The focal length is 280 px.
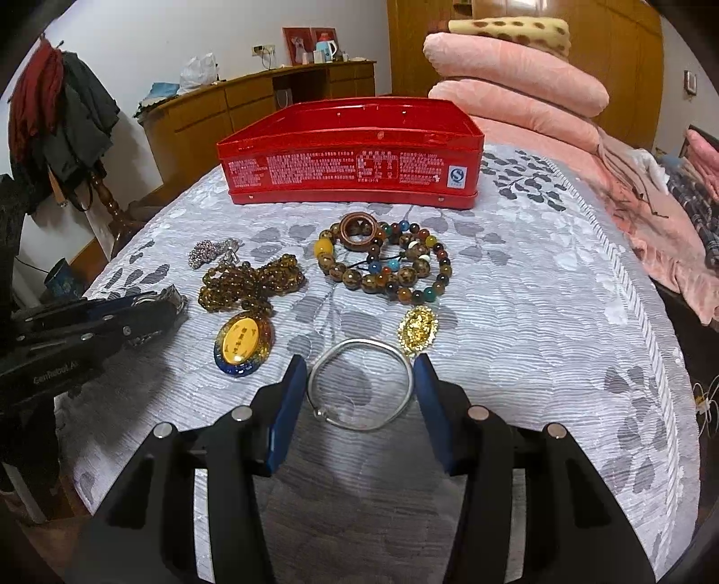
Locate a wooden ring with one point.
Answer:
(359,245)

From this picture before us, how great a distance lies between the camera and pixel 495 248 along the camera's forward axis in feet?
0.605

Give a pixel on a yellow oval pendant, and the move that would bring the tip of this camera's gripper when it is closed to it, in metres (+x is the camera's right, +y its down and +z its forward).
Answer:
(243,344), offset (-0.063, -0.010, 0.005)

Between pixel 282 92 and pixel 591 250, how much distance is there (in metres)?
2.044

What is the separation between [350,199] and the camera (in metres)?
0.235

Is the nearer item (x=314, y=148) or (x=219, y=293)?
(x=219, y=293)

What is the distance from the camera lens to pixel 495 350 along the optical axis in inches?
5.13

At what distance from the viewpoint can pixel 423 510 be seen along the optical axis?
0.082 meters

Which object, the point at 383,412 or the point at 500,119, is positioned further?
the point at 500,119

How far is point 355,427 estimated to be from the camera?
110 millimetres

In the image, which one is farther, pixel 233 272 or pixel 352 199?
pixel 352 199

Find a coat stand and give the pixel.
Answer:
(68, 117)

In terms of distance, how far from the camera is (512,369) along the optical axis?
0.121 metres

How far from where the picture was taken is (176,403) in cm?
11.6

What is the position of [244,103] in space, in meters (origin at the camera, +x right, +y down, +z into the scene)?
(-0.710, -1.165, 1.281)

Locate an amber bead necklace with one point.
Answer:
[252, 283]

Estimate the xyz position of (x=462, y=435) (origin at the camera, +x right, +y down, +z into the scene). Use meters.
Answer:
(0.028, 0.038, 0.065)

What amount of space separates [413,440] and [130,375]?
172 millimetres

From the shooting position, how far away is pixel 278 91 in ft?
4.791

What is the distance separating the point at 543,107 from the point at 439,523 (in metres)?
1.012

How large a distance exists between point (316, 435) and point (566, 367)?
5.26 inches

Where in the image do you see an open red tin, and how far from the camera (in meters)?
(351, 171), 0.214 meters

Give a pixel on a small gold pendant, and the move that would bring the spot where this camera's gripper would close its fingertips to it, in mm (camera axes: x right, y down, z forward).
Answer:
(418, 330), offset (28, -18, 9)
